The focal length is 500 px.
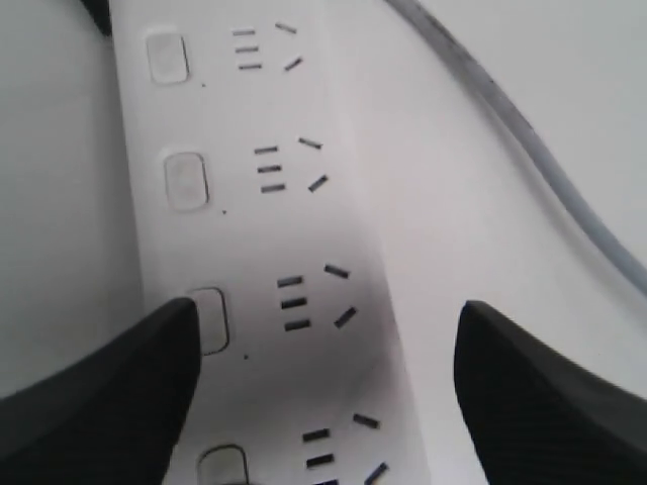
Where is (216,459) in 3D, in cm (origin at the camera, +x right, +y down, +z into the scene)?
(-2.8, 6.4, 13.4)

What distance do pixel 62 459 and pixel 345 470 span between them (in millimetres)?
96

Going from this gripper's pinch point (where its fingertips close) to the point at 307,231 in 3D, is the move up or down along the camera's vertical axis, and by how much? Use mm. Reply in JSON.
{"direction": "up", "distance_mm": 30}

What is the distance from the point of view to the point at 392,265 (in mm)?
186

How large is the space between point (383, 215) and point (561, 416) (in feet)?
0.40

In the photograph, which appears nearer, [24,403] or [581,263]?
[24,403]

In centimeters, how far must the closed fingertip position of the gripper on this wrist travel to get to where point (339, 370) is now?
2.8

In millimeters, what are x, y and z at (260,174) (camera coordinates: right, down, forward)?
(-20, -15, 158)

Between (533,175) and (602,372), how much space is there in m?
0.08

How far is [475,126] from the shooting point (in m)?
0.21

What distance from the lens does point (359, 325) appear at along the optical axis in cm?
15.1

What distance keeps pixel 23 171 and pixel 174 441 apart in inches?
4.71

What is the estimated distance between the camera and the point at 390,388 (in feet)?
0.48

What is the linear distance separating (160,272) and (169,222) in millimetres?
15

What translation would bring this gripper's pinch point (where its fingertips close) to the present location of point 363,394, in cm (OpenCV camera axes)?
(1.0, 1.7, 2.5)

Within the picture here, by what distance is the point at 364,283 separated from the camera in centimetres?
15.5

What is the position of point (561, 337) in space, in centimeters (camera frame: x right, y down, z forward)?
(9.0, 4.4, 18.9)

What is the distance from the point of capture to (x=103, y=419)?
2.85 inches

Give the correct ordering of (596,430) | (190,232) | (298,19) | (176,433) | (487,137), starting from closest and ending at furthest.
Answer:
(596,430) < (176,433) < (190,232) < (298,19) < (487,137)

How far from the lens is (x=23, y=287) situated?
0.545 feet

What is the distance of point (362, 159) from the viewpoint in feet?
0.64

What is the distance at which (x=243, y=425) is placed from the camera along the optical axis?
13.8cm

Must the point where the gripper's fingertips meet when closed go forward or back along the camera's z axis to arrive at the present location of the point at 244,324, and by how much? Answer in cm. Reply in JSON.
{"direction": "forward", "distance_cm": 2.5}

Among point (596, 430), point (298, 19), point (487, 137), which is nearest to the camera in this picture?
point (596, 430)

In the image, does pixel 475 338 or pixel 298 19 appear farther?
pixel 298 19

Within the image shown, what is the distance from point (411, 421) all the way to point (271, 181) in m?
0.08

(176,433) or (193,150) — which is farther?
(193,150)
